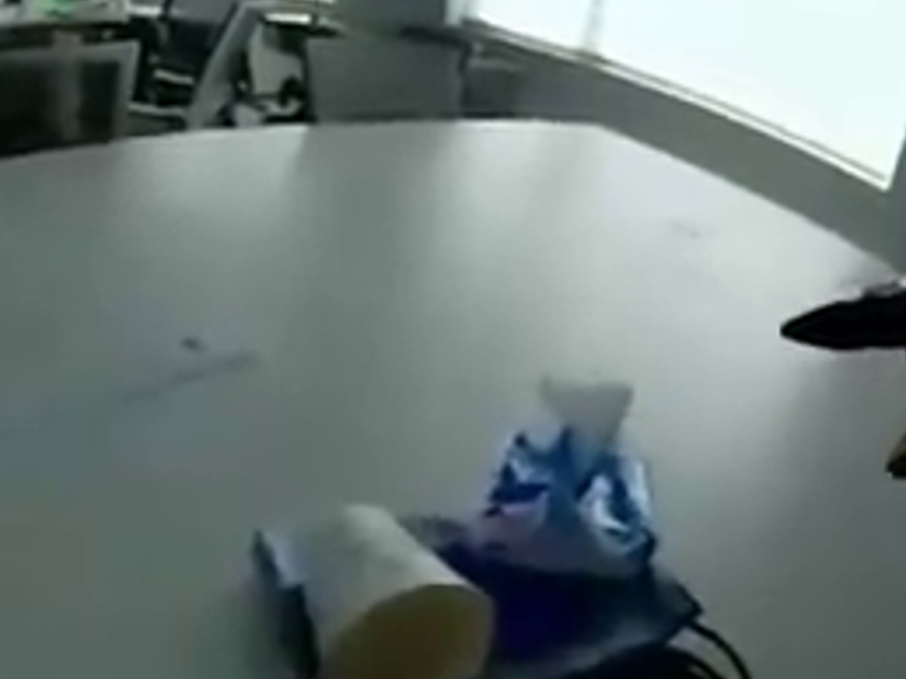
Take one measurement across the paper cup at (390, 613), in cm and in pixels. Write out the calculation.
Physical size: about 6.7 cm
Endpoints: (317, 626), (486, 597)
Size in pixels = sqrt((486 - 317)^2 + (626 - 597)^2) = 171 px
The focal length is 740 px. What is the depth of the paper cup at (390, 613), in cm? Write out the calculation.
Distance from the camera = focal length * physical size / size in pixels = 740 * 6.7 / 171 = 29.0 cm
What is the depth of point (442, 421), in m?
0.482
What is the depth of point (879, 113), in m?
1.726
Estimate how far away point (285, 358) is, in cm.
52.2
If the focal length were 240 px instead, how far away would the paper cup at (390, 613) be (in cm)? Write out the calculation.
Distance from the camera = focal length * physical size / size in pixels = 240 * 6.7 / 171 = 9.4 cm
